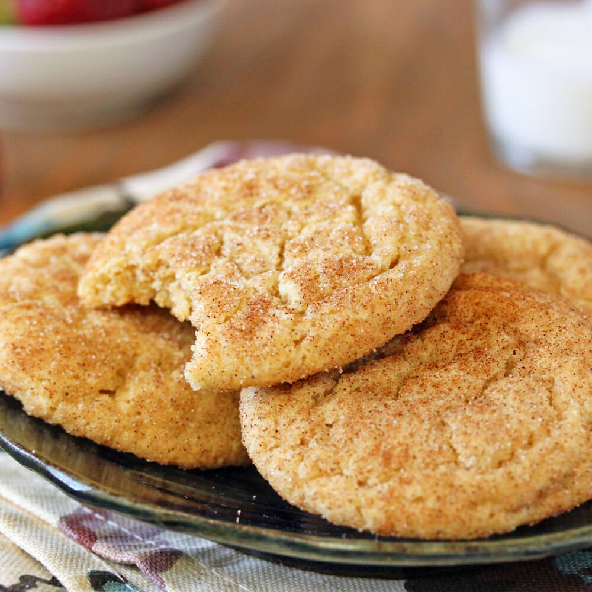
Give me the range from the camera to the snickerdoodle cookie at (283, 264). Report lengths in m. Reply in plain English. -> From the lens, the snickerdoodle cookie at (283, 264) is about 0.252m away.
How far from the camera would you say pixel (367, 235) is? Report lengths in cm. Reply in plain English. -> From the lens, pixel (367, 235) is about 25.6cm away.
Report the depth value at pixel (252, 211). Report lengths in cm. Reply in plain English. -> Measured from the camera, pixel (252, 211) is 26.9cm away.
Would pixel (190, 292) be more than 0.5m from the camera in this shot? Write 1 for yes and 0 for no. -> 0
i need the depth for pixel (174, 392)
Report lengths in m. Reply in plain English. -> From the viewpoint of this photo, pixel (174, 392) is 0.259m away.
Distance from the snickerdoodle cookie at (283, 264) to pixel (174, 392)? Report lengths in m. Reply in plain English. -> The segment joining pixel (174, 392) and the snickerdoodle cookie at (283, 264) has a length of 0.036m.
